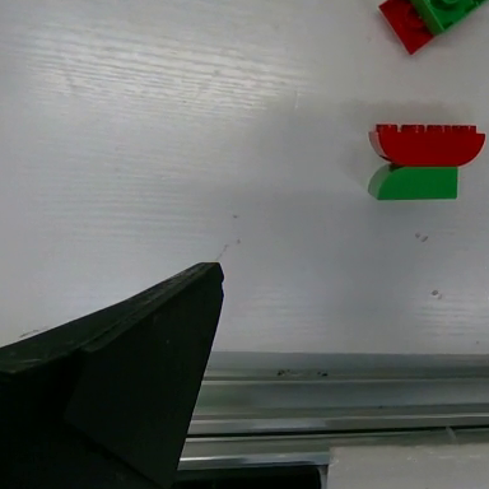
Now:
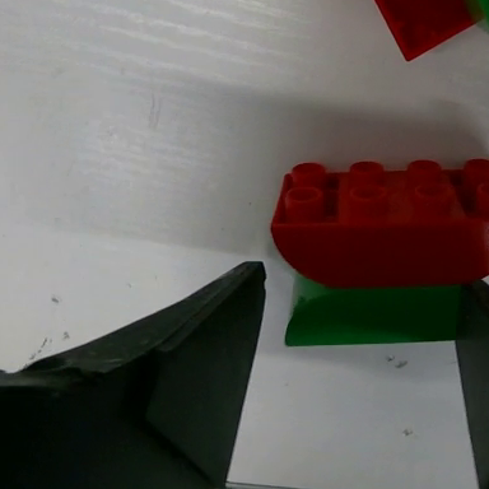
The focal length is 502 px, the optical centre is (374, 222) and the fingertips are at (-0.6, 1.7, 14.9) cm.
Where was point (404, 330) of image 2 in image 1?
[433, 191]
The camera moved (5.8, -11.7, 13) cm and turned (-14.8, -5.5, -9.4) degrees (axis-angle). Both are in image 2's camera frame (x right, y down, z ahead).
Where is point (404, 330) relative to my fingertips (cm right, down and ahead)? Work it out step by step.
Match in image 1: (433, 191)
Lens distortion: small
With the camera's turn undone = (433, 191) rotated by (14.8, 5.5, 9.4) degrees = (502, 70)
Shift in y = 70 − 330 = -260 px
Pixels from centre = 70 − 222 = -152 px
Depth = (focal length × move down − pixels from centre × move ahead) ÷ shift = (502 × (-11.7) − (-152) × 13) ÷ (-260) = (-5873.4 − (-1976)) ÷ (-260) = -3897.4 ÷ (-260) = 15.0 cm
Right of the camera = (x − centre x) × depth ÷ focal length = (404 − 374) × 15.0 ÷ 502 = 0.9 cm
Down from the camera = (y − centre y) × depth ÷ focal length = (330 − 222) × 15.0 ÷ 502 = 3.2 cm
Offset = (right, down, depth) − fingertips = (0.9, 3.2, 15.0) − (-0.6, 1.7, 14.9) = (1.5, 1.5, 0.1) cm
Is that point where the fingertips would close? maybe
